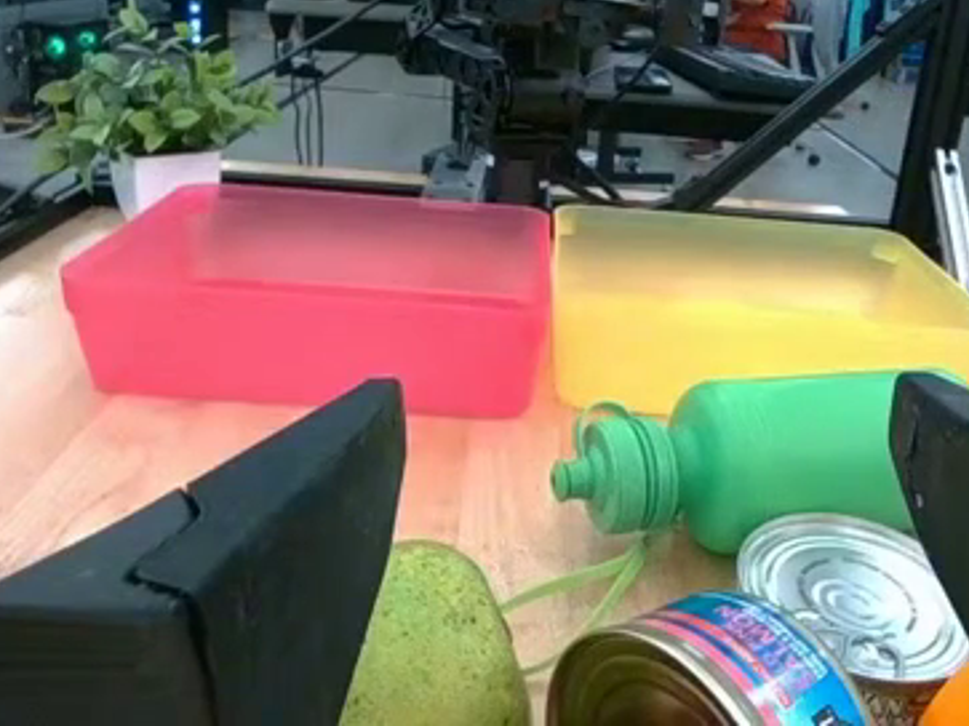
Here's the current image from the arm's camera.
[request] on the wrist cam picture how far up or down is the can @ (711, 663) from where the fingers aim
[centimeters]
[reply] 10.8cm down.
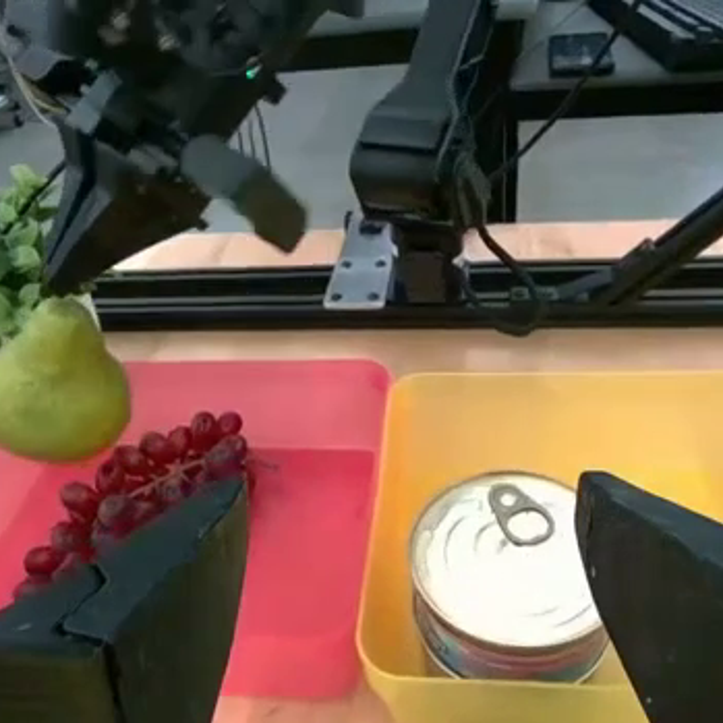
[request] on the wrist cam picture how far up or down is the tin can @ (508, 624) from where the fingers aim
[centimeters]
[reply] 11.4cm down.
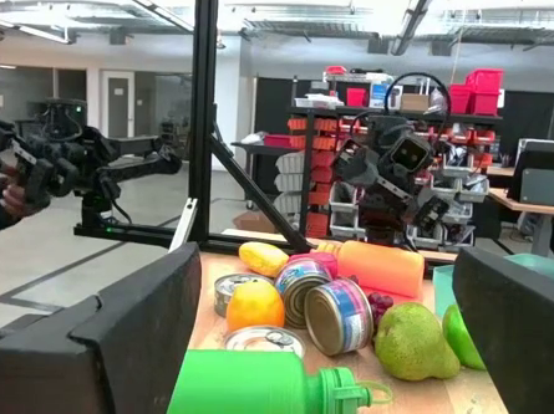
[request] on the wrist cam picture how far up or down is the pear @ (415, 353) from where the fingers aim
[centimeters]
[reply] 24.3cm down.
